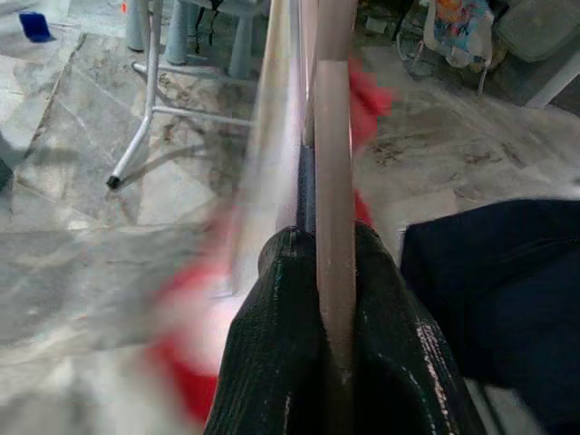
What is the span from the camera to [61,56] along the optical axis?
3.994ft

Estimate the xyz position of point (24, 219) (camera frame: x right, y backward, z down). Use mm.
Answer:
(-630, -866, 13)

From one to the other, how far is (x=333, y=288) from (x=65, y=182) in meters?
1.068

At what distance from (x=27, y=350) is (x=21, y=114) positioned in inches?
26.57

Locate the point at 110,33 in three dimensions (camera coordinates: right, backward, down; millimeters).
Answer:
(-673, -1368, -677)

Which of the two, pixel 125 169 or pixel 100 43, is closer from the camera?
pixel 125 169

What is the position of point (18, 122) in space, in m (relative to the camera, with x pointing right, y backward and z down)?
(-0.752, -1.015, -0.253)

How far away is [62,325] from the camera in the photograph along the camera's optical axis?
0.766 metres

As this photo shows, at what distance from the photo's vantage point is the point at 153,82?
3.199 feet

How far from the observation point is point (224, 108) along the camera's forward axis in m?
1.299

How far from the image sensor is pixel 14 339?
2.394 ft

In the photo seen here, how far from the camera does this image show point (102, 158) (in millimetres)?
1024

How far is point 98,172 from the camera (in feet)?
3.252

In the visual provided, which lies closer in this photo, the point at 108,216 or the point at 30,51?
the point at 108,216

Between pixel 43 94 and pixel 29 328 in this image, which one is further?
pixel 43 94

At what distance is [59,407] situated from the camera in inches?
26.95

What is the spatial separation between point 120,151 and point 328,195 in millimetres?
1119

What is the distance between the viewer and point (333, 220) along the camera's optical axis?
0.065 meters

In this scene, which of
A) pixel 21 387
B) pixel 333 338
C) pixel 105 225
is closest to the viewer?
pixel 333 338

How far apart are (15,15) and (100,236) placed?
3.184 feet

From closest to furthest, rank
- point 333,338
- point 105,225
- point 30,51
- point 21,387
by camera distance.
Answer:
point 333,338 < point 21,387 < point 105,225 < point 30,51
